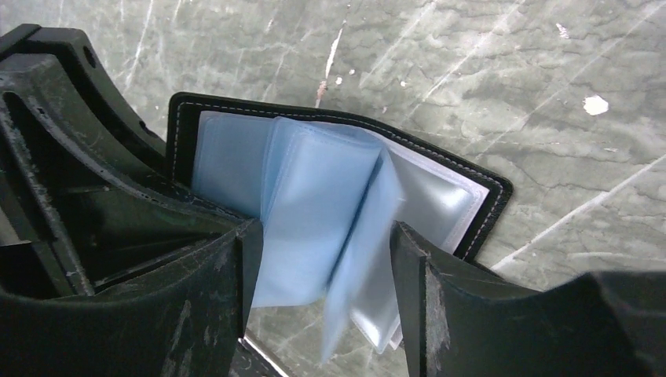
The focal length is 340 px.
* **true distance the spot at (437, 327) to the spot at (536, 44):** 11.4 cm
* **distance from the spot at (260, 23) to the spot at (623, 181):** 19.5 cm
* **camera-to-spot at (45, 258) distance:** 10.7 cm
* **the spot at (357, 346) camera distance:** 20.3 cm
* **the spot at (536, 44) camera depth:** 13.0 cm
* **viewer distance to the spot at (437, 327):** 7.9 cm
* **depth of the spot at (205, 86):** 23.8 cm
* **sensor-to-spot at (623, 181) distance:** 12.3 cm
